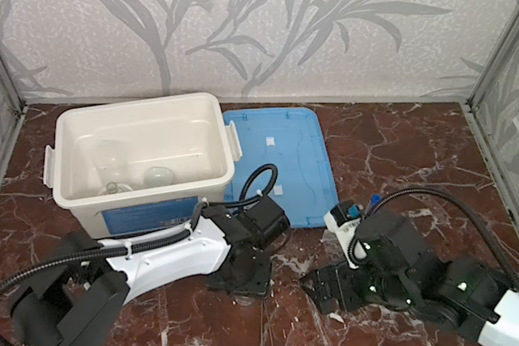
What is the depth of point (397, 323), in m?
0.881
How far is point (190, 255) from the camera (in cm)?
57.8
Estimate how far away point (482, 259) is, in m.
0.962
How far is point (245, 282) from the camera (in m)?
0.781
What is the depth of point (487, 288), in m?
0.536
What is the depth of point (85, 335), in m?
0.468
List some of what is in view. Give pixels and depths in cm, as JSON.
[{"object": "white plastic bin", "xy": [136, 165], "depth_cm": 112.7}, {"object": "clear plastic beaker", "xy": [108, 159], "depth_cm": 101.8}, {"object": "glass petri dish", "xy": [159, 176], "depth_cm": 106.9}]
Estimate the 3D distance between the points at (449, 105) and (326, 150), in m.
0.383
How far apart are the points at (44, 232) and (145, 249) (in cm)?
54.9
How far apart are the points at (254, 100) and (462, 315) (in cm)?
82.1
